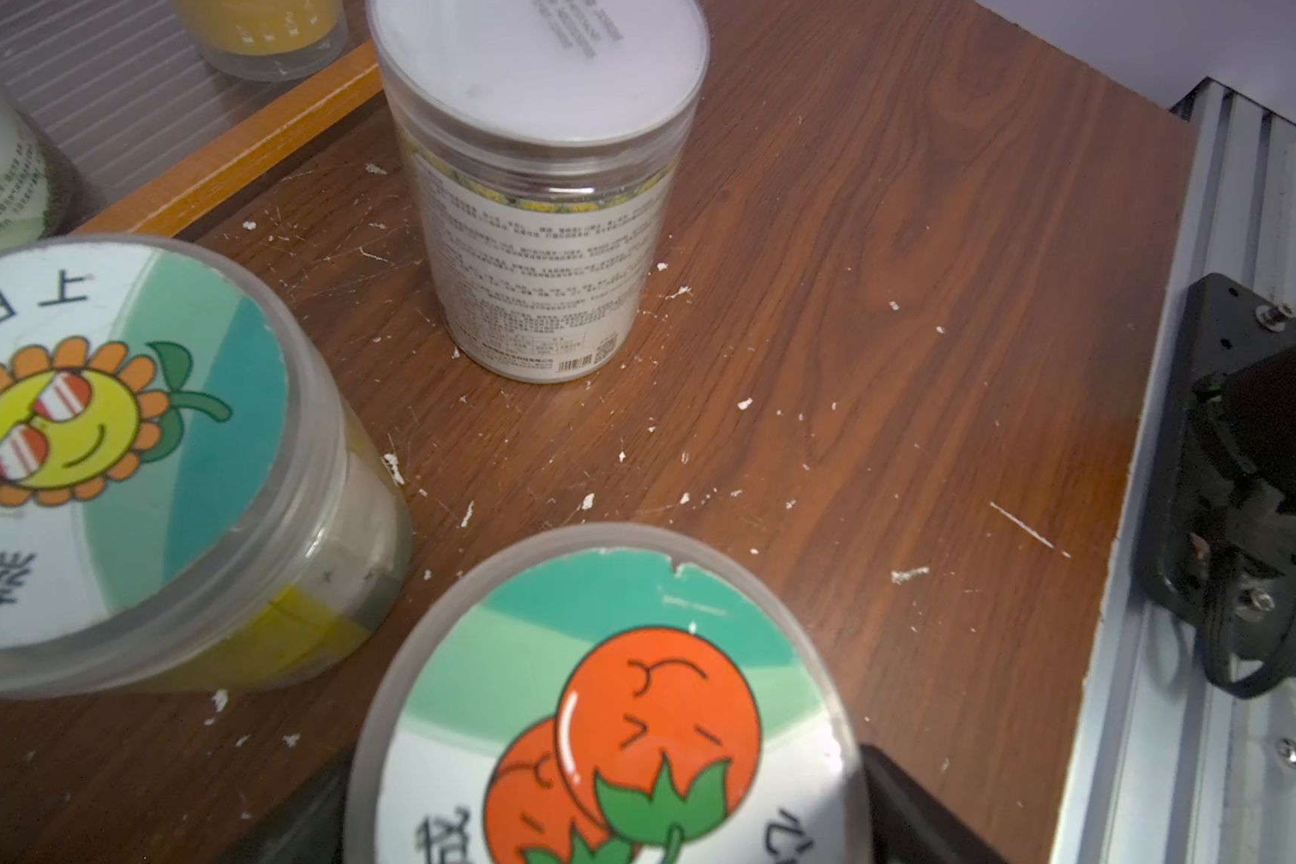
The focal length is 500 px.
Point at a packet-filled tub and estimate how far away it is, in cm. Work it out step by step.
Pixel: (145, 514)
Opposite edges: (146, 238), (146, 689)
Apparent span = 689 − 238 = 451 px
Real span ≈ 8.3 cm
Depth = focal length × real span ÷ apparent span = 500 × 8.3 ÷ 451 = 9.2 cm
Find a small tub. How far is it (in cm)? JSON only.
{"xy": [544, 80], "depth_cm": 12.1}
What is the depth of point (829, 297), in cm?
24.1
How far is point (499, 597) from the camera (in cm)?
8.5
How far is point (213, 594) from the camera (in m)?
0.09
